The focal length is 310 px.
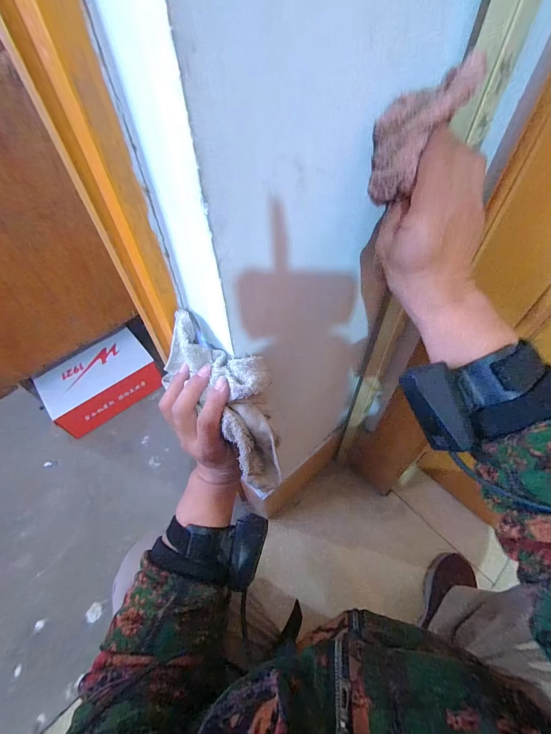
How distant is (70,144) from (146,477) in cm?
84.0

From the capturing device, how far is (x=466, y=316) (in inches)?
9.39

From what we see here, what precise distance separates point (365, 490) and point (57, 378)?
0.960 m

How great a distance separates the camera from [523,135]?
0.805 ft

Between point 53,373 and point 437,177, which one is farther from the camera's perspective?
point 53,373

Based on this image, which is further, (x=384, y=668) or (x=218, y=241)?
(x=384, y=668)

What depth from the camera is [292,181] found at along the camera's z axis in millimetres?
209

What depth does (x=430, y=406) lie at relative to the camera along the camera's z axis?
0.766 feet

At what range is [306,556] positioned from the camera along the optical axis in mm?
752

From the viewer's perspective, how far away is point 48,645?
26.11 inches

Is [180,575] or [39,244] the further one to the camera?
[39,244]

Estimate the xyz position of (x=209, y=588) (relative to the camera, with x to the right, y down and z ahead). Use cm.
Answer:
(-6.5, 21.7, 30.2)

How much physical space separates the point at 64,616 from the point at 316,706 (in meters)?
0.770

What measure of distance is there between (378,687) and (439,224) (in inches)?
13.21

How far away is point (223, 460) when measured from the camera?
0.317 metres

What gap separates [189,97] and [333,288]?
220 millimetres

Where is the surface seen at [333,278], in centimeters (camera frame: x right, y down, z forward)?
(6.1, -9.2, 32.3)

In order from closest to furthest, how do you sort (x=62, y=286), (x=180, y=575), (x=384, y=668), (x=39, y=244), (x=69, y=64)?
(x=69, y=64) → (x=384, y=668) → (x=180, y=575) → (x=39, y=244) → (x=62, y=286)

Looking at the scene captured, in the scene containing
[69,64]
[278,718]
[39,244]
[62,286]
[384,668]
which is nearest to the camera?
[69,64]

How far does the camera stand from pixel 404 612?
0.690m

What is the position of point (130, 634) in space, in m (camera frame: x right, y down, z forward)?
(-0.130, 0.241, 0.278)

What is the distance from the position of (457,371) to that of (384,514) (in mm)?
694

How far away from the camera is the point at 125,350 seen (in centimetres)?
102.5
